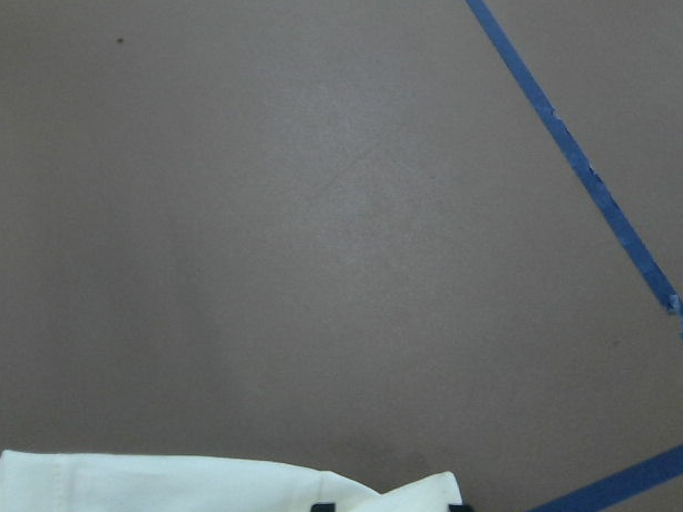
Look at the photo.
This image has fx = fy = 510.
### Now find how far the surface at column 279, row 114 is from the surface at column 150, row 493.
7.9 inches

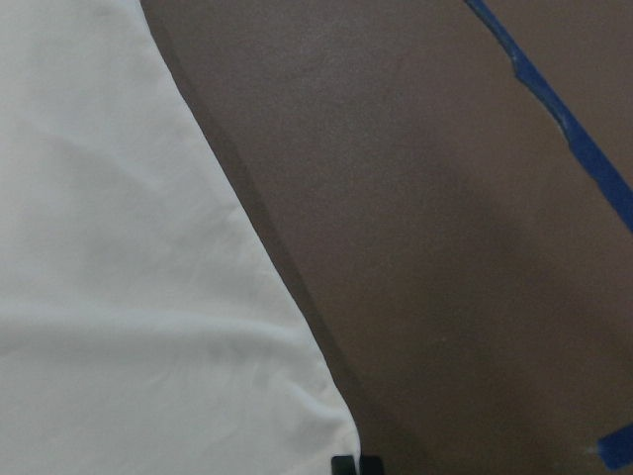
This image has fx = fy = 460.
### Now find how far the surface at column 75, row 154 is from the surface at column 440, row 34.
7.2 inches

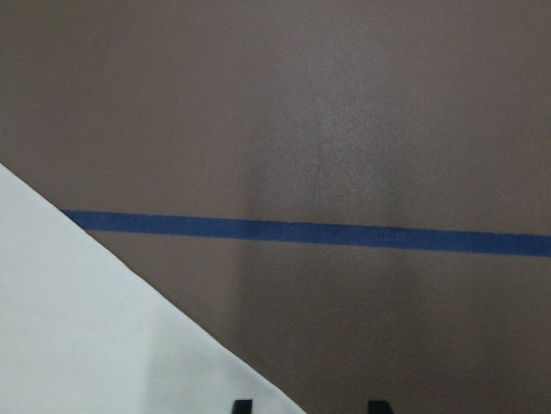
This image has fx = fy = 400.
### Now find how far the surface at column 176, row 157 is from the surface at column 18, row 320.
4.2 inches

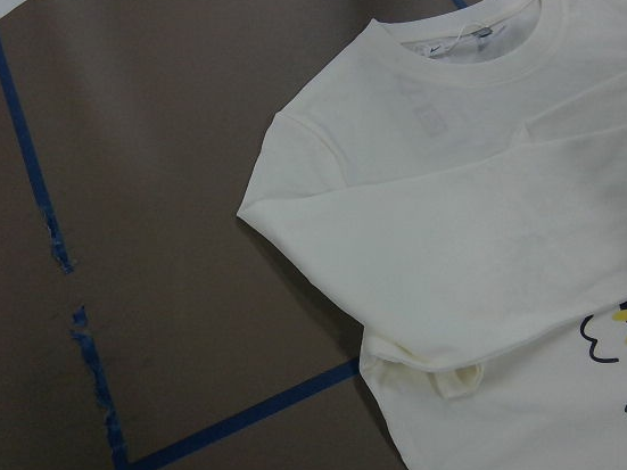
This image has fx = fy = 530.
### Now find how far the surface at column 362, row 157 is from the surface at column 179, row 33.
7.9 inches

